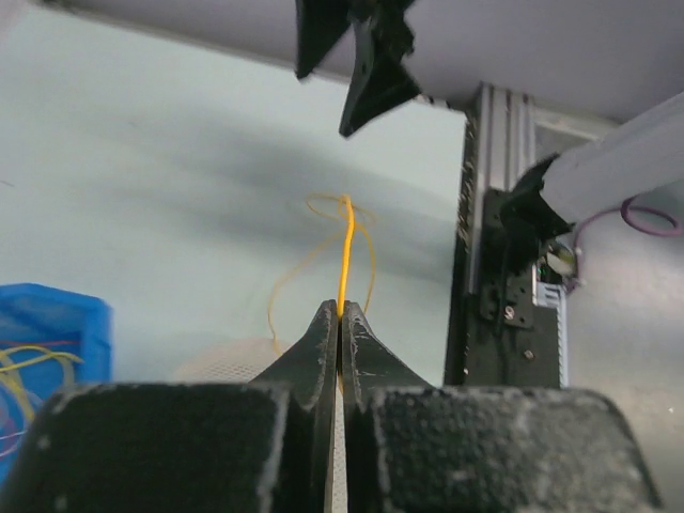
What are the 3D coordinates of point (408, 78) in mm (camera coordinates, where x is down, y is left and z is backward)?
(-151, -52, -346)

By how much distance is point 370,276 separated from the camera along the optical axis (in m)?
0.53

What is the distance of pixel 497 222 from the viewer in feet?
1.85

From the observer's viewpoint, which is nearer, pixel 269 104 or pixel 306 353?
pixel 306 353

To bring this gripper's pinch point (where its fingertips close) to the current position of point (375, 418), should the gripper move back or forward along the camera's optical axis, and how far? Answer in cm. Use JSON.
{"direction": "back", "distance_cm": 11.0}

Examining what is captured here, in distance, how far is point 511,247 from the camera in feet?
1.63

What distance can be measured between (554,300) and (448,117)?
322 millimetres

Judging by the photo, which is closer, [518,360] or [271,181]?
[518,360]

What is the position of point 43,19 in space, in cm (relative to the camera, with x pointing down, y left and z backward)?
(-36.3, 45.7, -62.7)

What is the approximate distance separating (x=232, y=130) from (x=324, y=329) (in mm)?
539

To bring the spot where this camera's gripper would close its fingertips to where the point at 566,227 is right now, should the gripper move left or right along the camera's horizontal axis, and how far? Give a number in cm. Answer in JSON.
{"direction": "right", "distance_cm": 23.0}

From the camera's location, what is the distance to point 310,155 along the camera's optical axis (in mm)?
589

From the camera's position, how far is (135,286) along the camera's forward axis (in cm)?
47.7

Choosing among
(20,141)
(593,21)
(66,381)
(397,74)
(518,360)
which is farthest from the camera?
(593,21)

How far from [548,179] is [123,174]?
19.89 inches

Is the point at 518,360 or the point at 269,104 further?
the point at 269,104

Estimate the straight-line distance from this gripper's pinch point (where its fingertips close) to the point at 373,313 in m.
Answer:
0.36

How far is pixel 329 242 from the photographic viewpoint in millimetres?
537

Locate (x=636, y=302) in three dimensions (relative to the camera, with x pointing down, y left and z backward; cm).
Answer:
(5.8, -39.2, -55.7)

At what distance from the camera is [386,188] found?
58.4 centimetres

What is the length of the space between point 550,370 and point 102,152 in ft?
2.07

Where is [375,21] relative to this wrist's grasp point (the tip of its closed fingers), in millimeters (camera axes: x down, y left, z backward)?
(-178, -22, -130)

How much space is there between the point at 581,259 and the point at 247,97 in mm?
532

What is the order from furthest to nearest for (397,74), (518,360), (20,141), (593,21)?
1. (593,21)
2. (20,141)
3. (518,360)
4. (397,74)

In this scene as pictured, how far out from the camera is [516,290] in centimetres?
52.8

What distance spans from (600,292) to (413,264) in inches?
10.16

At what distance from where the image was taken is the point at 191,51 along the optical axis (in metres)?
0.64
